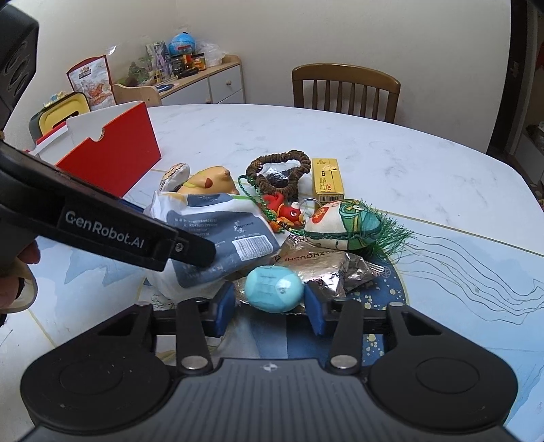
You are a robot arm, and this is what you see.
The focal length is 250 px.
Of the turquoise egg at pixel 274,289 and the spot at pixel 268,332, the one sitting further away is the spot at pixel 268,332.
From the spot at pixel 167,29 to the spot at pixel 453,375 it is 144.8 cm.
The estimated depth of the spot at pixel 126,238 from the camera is 8.8 cm.
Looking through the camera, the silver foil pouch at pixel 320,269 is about 17.5 cm away.
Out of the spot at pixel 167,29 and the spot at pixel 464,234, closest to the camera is the spot at pixel 464,234.
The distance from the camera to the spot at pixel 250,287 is 14.0 cm.
